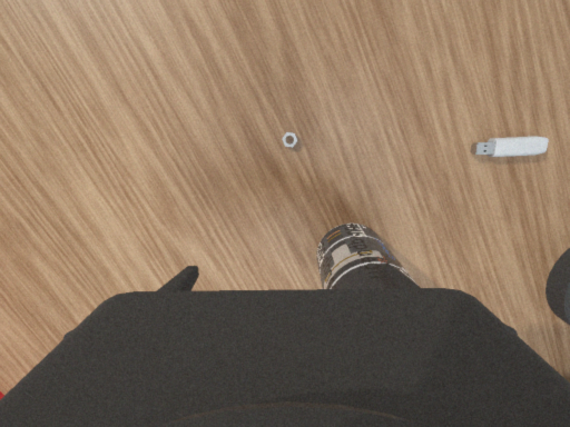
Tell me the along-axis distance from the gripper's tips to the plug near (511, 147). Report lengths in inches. 3.4 inches forward.
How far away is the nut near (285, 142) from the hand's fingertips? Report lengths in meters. The fingertips are 0.107 meters from the nut near (285, 142).
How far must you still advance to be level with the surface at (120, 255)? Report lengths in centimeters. The surface at (120, 255) is 10.2 centimeters ahead.
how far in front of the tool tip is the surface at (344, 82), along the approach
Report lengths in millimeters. Roughly 100 millimeters ahead of the tips.
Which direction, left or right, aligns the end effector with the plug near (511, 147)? The plug near (511, 147)? right.
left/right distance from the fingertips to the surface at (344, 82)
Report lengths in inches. 1.5 inches to the right, more or less.
